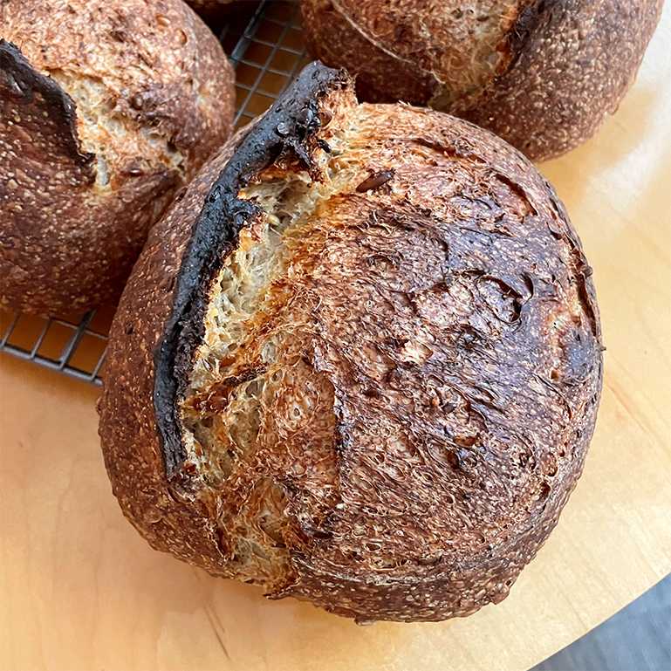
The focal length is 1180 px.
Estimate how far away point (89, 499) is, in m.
0.597
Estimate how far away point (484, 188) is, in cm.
50.2
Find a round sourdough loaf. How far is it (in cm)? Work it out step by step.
Location: (357, 360)
Edge pixels: (313, 600), (400, 107)
Apparent span = √((400 − 313)² + (600 − 107)²) = 501 px
Actual span ≈ 20.5 cm
Depth = focal length × actual span / apparent span = 1180 × 20.5 / 501 = 48.3 cm
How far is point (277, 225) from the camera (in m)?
0.505
